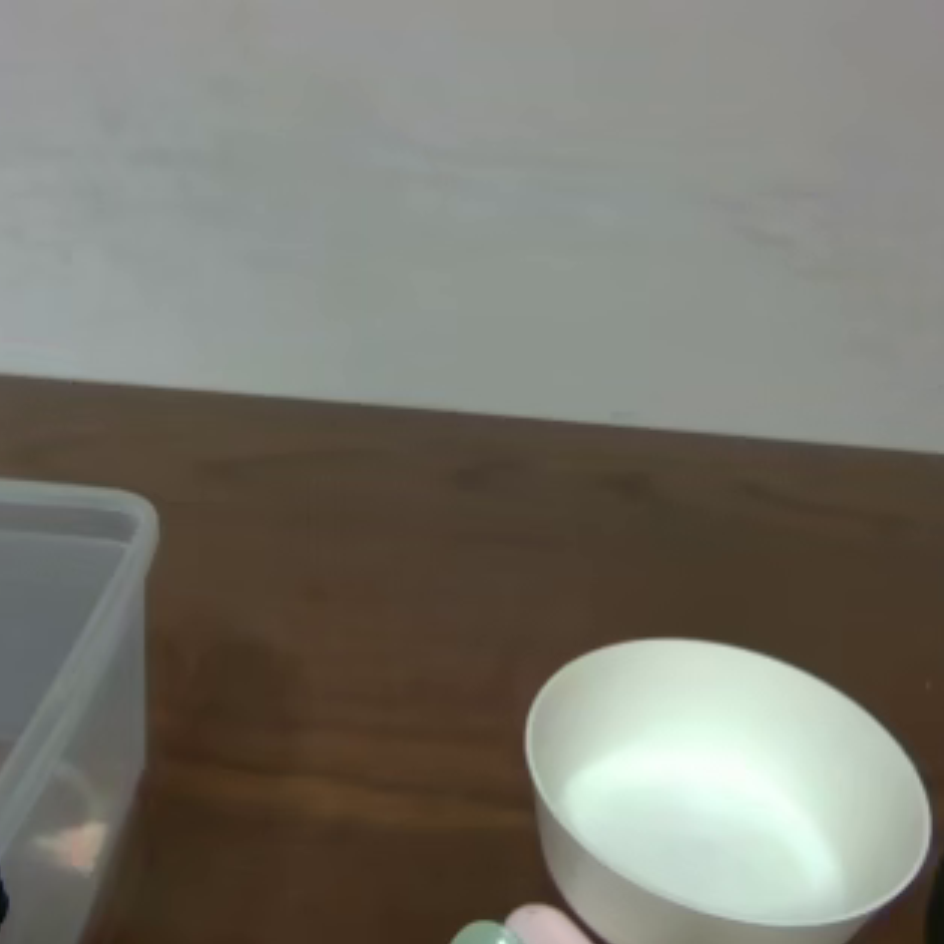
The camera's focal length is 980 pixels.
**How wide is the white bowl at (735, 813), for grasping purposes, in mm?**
Approx. 117 millimetres

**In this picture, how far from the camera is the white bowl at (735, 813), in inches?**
Approx. 13.3 inches

